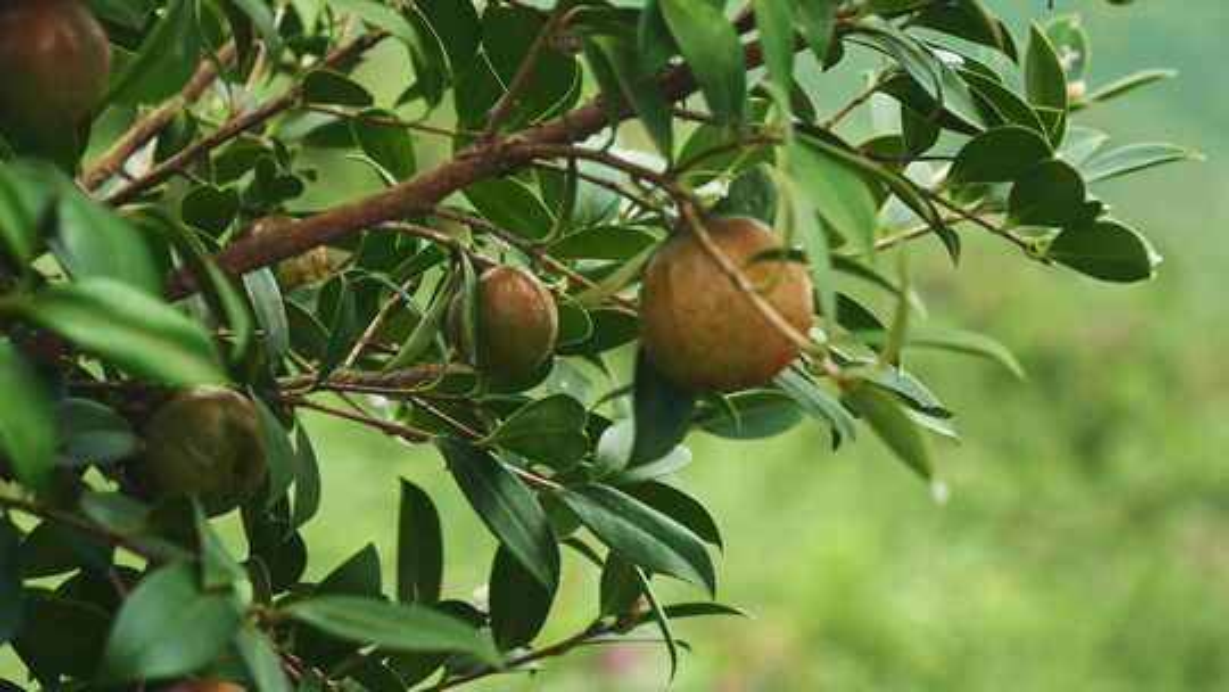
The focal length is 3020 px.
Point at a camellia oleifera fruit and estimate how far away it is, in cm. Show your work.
Position in the image: (720, 310)
Edges: (665, 374), (779, 242)
Size in pixels = sqrt((779 - 665)^2 + (374 - 242)^2) = 174 px
Real size ≈ 4.1 cm
Depth = focal length * real size / size in pixels = 3020 * 4.1 / 174 = 71.2 cm
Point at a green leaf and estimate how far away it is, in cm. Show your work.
Position in the image: (392, 627)
Edges: (285, 608), (497, 652)
Size in pixels = sqrt((497 - 285)^2 + (652 - 608)^2) = 217 px
Real size ≈ 5.1 cm
Depth = focal length * real size / size in pixels = 3020 * 5.1 / 217 = 71.0 cm
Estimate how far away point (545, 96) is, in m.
0.881
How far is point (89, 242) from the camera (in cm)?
65.4
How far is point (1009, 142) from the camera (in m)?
0.821
